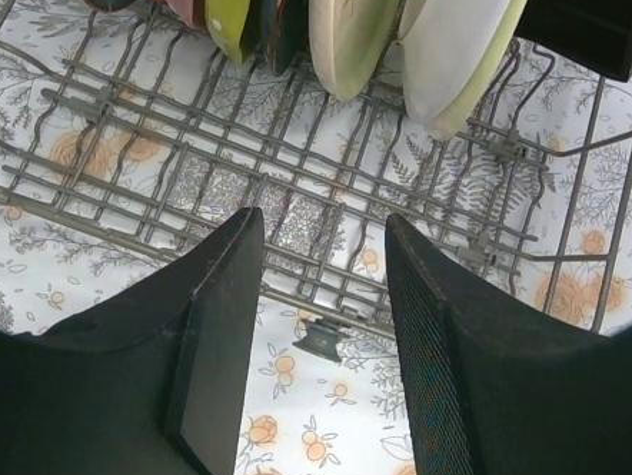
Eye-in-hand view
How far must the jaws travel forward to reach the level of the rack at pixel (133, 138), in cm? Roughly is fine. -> 17 centimetres.
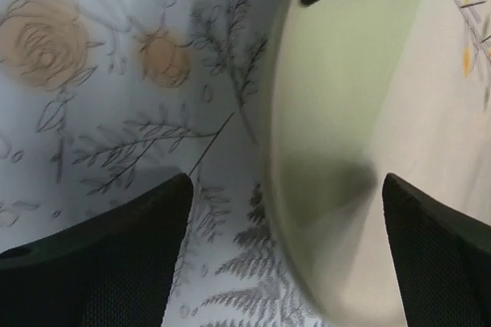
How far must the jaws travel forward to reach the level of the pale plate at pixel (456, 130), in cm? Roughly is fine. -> 6 centimetres.
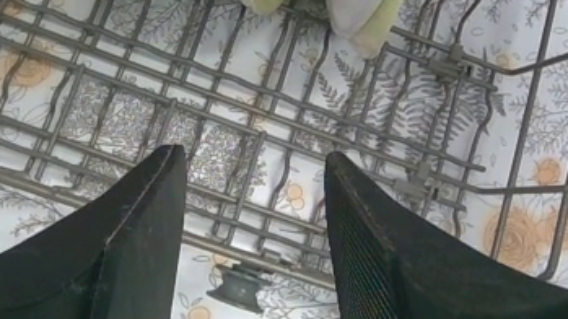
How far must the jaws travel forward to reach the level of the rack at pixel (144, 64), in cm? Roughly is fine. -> 18 centimetres.
